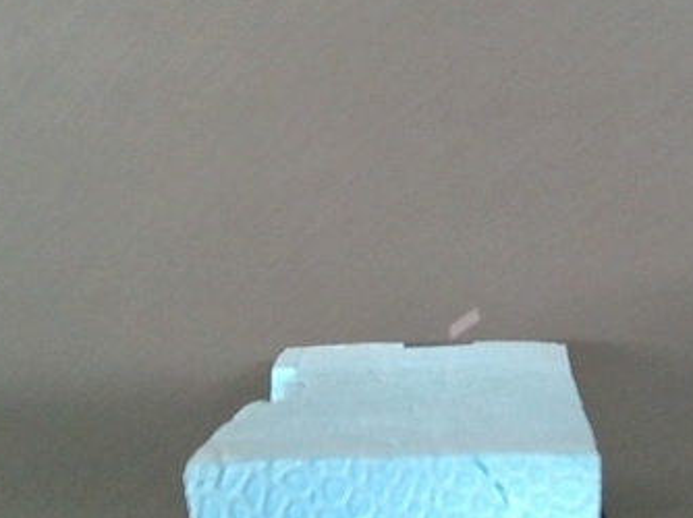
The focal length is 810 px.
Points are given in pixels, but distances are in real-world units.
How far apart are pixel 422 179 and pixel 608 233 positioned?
1.82 inches

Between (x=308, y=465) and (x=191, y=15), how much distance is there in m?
0.124

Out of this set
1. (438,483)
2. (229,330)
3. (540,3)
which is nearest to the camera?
(438,483)

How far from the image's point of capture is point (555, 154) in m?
0.184

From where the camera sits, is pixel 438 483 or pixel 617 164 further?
pixel 617 164

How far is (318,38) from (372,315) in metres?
0.067

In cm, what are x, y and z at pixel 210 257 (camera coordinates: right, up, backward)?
(-3.3, 0.0, -20.2)

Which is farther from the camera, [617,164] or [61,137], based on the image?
[61,137]

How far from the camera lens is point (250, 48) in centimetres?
19.4

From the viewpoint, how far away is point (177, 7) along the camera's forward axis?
0.642ft

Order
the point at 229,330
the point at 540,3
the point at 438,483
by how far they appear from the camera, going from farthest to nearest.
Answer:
the point at 229,330, the point at 540,3, the point at 438,483

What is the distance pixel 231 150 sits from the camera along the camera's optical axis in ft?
0.649

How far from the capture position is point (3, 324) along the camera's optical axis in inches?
8.45

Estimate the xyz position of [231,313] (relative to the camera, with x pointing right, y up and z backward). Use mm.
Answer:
(-28, -13, -203)

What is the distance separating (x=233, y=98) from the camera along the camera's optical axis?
0.196 m

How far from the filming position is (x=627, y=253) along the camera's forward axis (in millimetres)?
184

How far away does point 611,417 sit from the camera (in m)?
0.190

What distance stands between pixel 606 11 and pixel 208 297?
0.117m

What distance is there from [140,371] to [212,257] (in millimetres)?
35

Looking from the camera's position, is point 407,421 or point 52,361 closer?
point 407,421

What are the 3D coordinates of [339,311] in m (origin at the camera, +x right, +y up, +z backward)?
(-0.001, -0.013, -0.199)

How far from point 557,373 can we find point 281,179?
0.080m

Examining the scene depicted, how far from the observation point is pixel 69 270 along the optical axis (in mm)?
209
